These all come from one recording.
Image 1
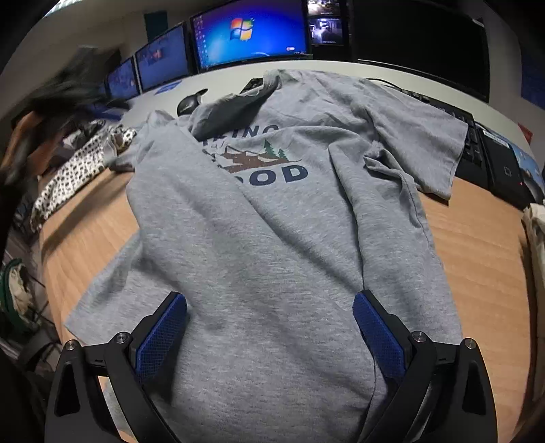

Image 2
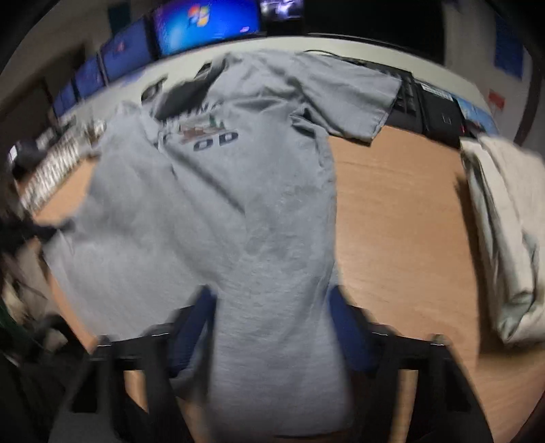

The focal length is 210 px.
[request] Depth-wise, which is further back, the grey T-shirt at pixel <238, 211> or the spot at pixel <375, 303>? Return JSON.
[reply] {"answer": "grey T-shirt at pixel <238, 211>"}
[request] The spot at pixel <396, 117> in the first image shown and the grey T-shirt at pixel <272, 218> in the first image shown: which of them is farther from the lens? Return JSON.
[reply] {"answer": "spot at pixel <396, 117> in the first image shown"}
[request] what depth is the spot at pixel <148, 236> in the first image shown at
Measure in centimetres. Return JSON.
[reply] {"answer_cm": 13.6}
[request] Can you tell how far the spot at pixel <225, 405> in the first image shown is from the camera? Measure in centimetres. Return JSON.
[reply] {"answer_cm": 7.8}
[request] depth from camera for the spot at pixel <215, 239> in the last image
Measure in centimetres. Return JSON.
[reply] {"answer_cm": 15.4}
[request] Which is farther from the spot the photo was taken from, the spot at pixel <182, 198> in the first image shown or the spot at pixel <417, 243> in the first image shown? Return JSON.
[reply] {"answer": "spot at pixel <182, 198> in the first image shown"}
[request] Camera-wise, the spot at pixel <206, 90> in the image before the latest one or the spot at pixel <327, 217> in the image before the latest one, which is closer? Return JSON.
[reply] {"answer": "spot at pixel <327, 217> in the image before the latest one"}
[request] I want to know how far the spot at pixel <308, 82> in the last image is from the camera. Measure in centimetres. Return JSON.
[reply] {"answer_cm": 26.2}
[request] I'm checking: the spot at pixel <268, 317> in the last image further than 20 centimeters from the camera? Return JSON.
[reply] {"answer": false}
